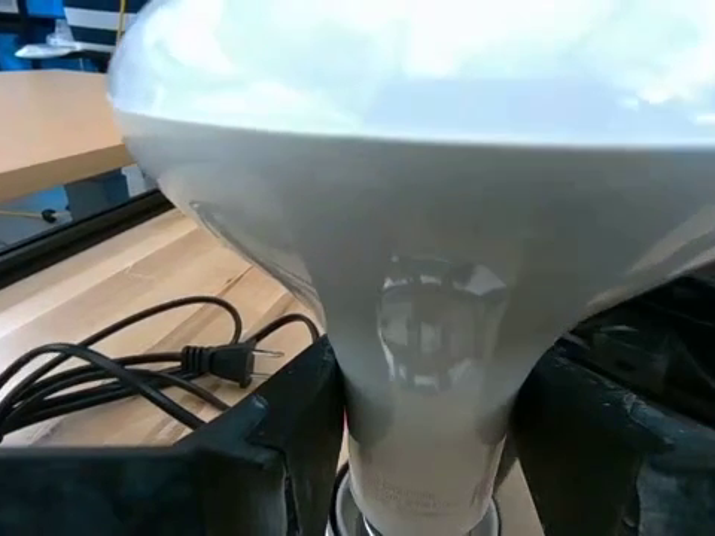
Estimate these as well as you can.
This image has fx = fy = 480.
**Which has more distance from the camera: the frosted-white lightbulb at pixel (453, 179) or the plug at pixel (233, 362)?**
plug

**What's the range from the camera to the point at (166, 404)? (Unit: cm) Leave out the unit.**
21.8

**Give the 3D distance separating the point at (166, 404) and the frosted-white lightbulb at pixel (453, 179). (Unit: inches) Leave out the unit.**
8.2

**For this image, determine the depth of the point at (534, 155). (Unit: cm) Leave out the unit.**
4.5

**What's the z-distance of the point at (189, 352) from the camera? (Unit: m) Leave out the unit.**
0.252

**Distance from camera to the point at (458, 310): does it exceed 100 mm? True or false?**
false

